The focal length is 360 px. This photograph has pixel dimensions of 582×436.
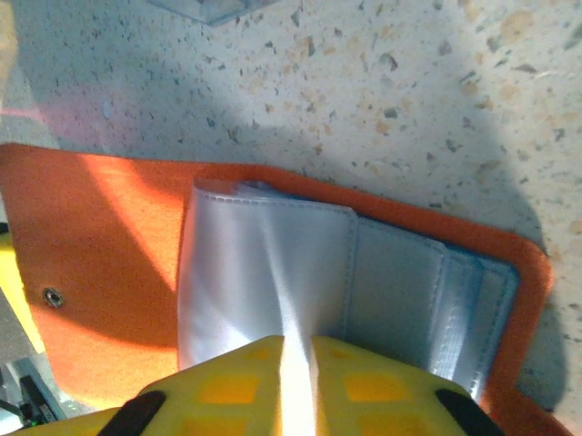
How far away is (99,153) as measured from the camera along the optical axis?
185 millimetres

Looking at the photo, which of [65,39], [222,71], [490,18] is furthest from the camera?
[65,39]

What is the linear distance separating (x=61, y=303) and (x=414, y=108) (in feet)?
0.403

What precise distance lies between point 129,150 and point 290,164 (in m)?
0.096

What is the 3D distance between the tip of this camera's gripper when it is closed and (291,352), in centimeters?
0.3

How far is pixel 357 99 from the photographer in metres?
0.081

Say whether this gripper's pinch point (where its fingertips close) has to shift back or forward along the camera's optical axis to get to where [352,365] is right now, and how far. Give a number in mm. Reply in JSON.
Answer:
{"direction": "back", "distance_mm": 20}

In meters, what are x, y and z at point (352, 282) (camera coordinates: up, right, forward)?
(-0.014, 0.014, 0.084)

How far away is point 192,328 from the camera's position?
10.7 centimetres

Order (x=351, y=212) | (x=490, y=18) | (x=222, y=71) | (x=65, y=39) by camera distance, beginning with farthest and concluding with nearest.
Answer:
(x=65, y=39) → (x=222, y=71) → (x=351, y=212) → (x=490, y=18)

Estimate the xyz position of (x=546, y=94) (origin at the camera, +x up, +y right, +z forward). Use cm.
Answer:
(2.1, 4.2, 5.8)

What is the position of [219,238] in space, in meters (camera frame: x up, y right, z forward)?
(-0.004, -0.019, 0.092)

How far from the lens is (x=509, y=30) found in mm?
60

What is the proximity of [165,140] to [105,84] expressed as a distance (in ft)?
0.182

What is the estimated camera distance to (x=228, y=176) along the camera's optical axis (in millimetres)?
98

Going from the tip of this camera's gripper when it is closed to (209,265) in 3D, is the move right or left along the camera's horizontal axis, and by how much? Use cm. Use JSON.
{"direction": "left", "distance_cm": 2.4}

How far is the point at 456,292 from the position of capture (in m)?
0.070

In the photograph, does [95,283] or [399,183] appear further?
[95,283]

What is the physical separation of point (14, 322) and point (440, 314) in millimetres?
169

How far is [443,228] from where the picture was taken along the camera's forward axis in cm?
7.3

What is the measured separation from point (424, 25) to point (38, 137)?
269mm

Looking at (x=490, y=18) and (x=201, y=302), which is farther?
(x=201, y=302)

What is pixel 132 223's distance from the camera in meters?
0.103

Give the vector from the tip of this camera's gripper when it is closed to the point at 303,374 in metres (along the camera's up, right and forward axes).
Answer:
(-0.007, 0.002, 0.003)

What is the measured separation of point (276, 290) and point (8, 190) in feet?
0.271

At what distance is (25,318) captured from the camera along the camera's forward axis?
15.0 cm

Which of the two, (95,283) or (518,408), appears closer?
(518,408)
